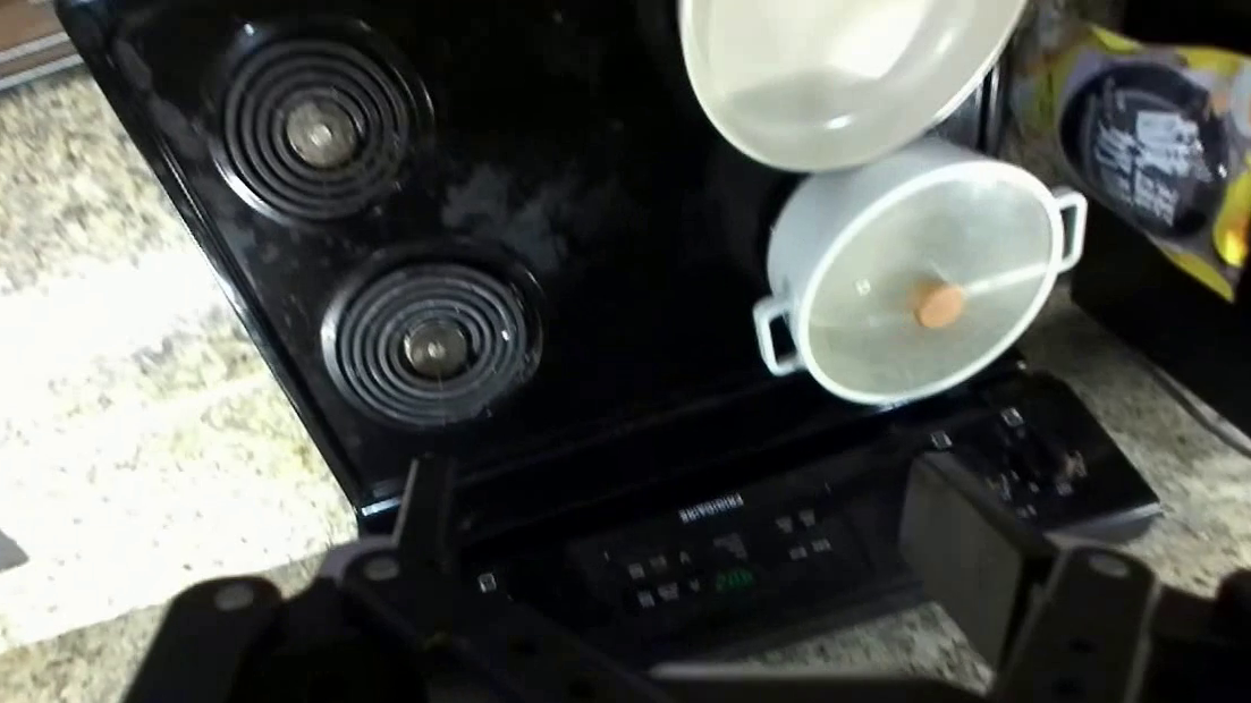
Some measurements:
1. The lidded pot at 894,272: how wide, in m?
Just about 0.259 m.
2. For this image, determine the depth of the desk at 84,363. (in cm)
84.8 cm, roughly.
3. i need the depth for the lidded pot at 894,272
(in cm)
74.8 cm or so.
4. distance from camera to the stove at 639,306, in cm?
I'd estimate 84.8 cm.
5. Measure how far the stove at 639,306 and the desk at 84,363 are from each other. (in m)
0.568 m
